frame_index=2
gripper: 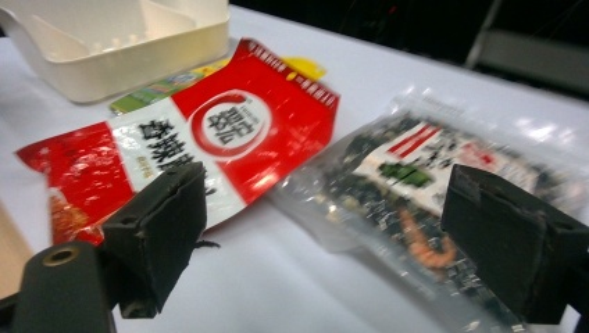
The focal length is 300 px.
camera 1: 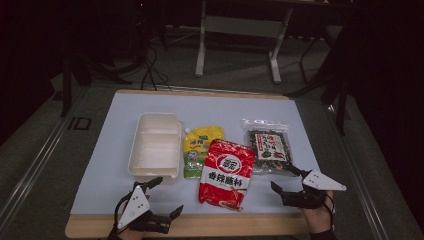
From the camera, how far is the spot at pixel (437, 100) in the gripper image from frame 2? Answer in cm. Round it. 36 cm
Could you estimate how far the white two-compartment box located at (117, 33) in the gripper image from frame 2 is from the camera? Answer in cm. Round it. 42 cm
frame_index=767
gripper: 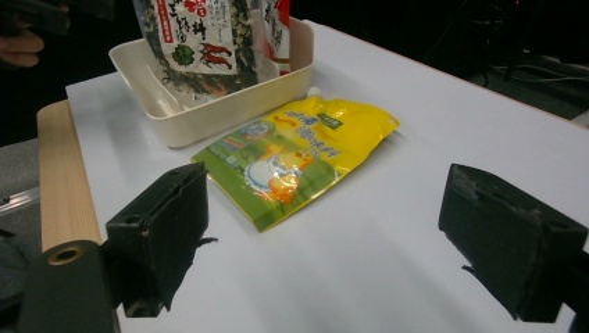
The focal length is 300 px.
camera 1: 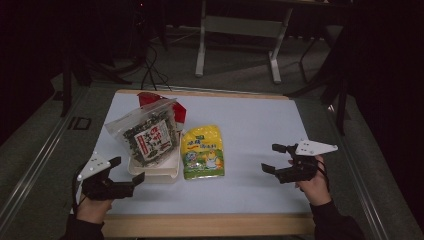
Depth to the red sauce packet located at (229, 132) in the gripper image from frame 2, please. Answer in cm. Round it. 24 cm
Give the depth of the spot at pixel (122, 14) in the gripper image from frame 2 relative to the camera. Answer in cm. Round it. 42 cm
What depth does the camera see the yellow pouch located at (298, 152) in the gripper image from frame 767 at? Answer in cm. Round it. 31 cm
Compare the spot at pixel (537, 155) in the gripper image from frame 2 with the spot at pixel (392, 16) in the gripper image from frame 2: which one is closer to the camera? the spot at pixel (537, 155) in the gripper image from frame 2
